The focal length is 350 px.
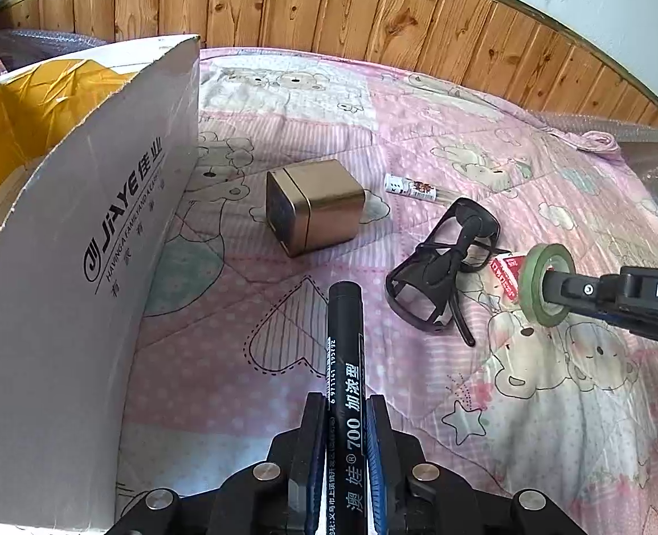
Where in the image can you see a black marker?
(345, 359)

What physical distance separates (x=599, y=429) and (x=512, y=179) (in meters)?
0.30

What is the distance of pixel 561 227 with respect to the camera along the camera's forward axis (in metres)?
0.34

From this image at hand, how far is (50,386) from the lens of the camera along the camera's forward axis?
8.6 cm

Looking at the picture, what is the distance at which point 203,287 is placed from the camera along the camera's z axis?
0.693ft

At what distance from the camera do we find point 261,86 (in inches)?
17.35

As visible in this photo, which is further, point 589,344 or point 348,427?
point 589,344

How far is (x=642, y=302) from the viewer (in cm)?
10.2

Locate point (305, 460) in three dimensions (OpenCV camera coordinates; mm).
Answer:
(-7, 49, 79)

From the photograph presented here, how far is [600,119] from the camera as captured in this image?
54.5cm

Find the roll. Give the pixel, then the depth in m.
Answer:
(536, 282), 0.164 m

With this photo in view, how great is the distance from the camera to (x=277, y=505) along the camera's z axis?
0.07 meters

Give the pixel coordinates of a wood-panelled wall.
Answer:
(345, 1)

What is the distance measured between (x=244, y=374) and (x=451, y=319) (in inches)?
5.43

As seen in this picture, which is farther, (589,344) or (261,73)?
(261,73)

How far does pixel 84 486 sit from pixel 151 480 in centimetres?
4.2

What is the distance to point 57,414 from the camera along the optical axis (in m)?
0.09

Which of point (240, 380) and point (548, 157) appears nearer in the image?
point (240, 380)

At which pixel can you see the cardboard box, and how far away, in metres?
(60, 245), 0.097 metres

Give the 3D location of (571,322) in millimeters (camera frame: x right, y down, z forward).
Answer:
(205, 41, 244)

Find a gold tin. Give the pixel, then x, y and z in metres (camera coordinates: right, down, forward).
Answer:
[314, 207], at (-0.009, -0.037, 0.213)

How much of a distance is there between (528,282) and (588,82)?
0.67 metres
